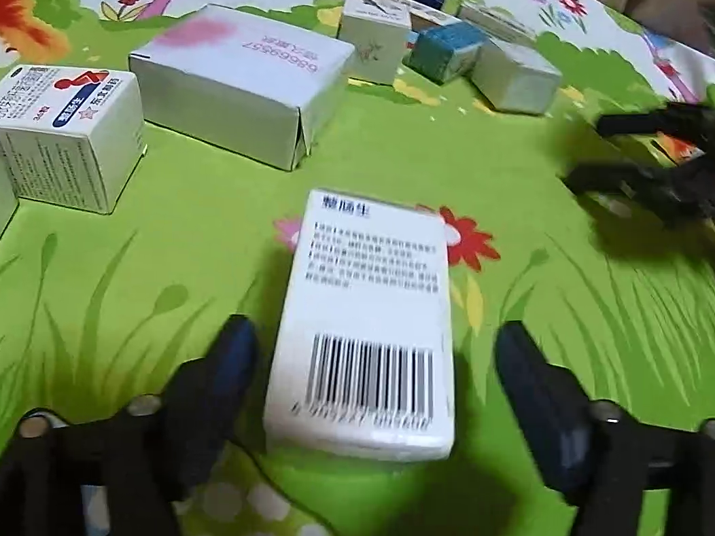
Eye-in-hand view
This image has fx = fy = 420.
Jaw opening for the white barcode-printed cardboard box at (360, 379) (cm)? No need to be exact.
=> 4
